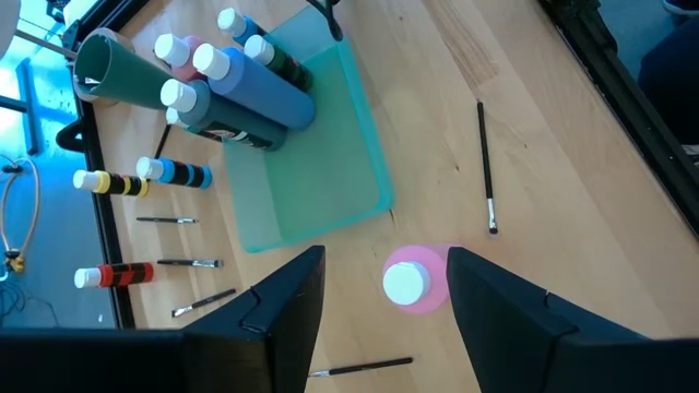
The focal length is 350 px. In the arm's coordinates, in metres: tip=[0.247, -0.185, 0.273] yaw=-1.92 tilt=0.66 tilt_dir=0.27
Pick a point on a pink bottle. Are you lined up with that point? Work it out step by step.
Pink bottle: at (413, 281)
Where the gripper would land if lowered straight down: (476, 262)
Error right in the image ≈ -0.023 m
Error up in the image ≈ -0.012 m
Image right, in the arm's axes = (cos(yaw), sin(yaw)) = (cos(-1.92), sin(-1.92)) = (-0.342, -0.940)
Image up, in the arm's axes = (-sin(yaw), cos(yaw)) = (0.940, -0.342)
Move = error right * image right + error up * image up = -0.023 * (-0.342, -0.940) + (-0.012) * (0.940, -0.342) = (-0.003, 0.026) m
New position = tip + move = (0.247, -0.185) + (-0.003, 0.026) = (0.244, -0.159) m
Length of the move = sqrt((-0.003)^2 + 0.026^2) = 0.026 m
Lined up (within 0.02 m)? 0.026 >= 0.02, so no
